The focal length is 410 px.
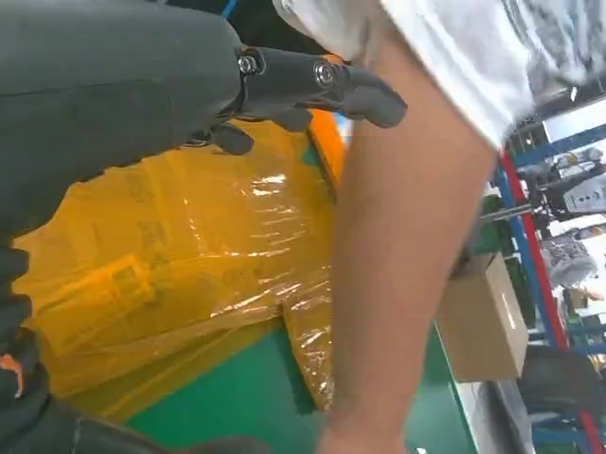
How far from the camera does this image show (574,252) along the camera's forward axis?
3.355 m

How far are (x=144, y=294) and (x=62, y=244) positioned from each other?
66mm

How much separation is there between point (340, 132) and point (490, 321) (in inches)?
19.73

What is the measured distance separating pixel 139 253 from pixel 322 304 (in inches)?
9.64

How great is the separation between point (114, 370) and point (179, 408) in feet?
0.210

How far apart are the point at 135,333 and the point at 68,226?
0.085 metres

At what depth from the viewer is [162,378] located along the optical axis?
0.985ft

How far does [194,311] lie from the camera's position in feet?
1.096

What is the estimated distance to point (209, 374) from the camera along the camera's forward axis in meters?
0.335

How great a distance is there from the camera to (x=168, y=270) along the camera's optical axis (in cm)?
32.3

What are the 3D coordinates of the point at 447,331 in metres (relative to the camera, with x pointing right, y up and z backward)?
(0.300, -0.218, -0.829)

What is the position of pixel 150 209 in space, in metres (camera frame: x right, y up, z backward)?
(-0.121, 0.014, -0.325)

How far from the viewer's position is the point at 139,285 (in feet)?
0.981

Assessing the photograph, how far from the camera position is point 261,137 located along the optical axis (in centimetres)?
49.2

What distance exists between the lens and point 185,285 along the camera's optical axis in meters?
0.334

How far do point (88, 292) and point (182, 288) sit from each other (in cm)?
7.8

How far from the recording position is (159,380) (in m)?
0.298

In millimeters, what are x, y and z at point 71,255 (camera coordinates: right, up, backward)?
(-148, -19, -262)
